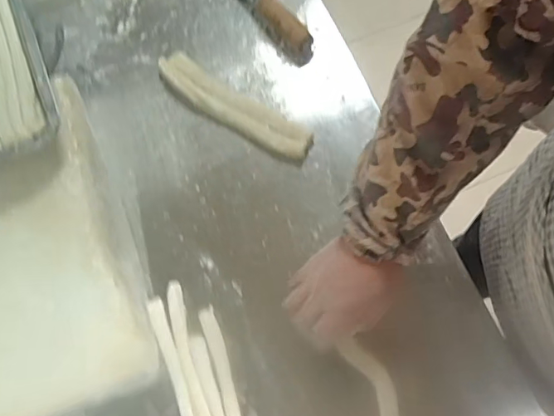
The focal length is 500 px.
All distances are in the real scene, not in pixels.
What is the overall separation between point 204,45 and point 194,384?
438mm

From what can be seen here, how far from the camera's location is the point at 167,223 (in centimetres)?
61.4

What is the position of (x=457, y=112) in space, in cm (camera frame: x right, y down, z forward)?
(14.1, -7.5, 37.8)

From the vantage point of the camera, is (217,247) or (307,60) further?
(307,60)

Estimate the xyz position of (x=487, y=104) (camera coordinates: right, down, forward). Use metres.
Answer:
(0.160, -0.079, 0.366)

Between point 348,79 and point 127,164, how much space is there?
12.00 inches

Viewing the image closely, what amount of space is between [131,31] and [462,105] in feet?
1.64

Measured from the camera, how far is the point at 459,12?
34.7 cm

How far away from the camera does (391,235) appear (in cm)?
45.1

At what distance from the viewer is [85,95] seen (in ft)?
2.19

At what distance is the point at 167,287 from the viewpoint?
57.5cm

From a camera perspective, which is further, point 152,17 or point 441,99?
point 152,17

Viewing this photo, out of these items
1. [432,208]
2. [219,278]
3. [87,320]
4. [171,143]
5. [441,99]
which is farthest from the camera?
[171,143]

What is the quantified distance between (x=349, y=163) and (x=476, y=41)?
29.5cm

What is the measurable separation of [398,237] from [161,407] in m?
0.32

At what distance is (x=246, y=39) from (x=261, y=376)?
17.20 inches

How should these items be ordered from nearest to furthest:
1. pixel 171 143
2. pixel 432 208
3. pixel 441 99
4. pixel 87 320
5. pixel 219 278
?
pixel 441 99
pixel 432 208
pixel 87 320
pixel 219 278
pixel 171 143

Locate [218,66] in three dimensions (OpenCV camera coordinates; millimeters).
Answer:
(-77, -190, 681)

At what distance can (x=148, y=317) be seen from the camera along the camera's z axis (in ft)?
1.85

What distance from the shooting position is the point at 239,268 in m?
0.59

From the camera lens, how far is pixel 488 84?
0.36 m

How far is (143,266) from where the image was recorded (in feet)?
1.90

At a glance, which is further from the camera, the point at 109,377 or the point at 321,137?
the point at 321,137
